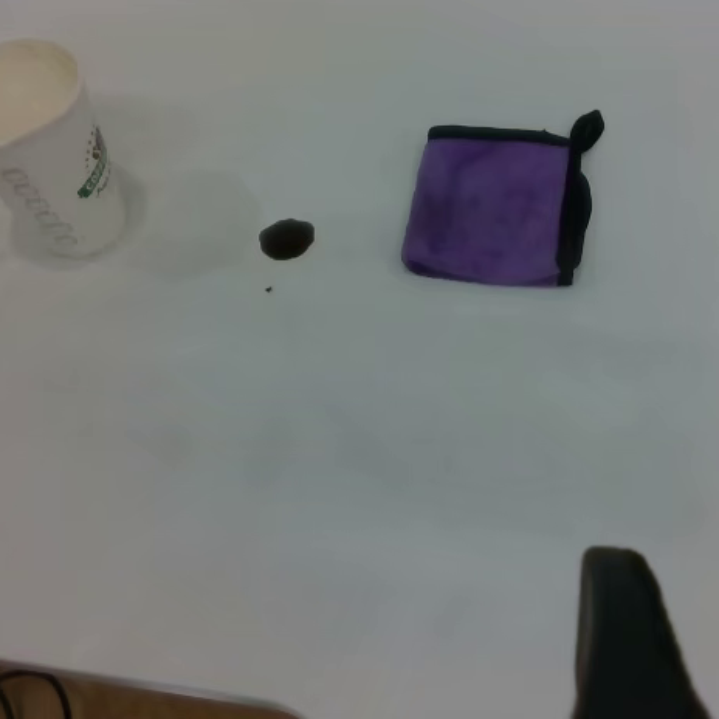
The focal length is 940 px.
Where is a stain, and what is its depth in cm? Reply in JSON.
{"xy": [287, 239], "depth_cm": 60.9}
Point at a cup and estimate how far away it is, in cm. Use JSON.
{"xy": [37, 152], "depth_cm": 51.7}
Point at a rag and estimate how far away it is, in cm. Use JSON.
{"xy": [490, 208], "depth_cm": 59.9}
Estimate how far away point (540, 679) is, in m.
0.45
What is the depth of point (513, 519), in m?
0.50
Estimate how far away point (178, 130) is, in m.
0.67
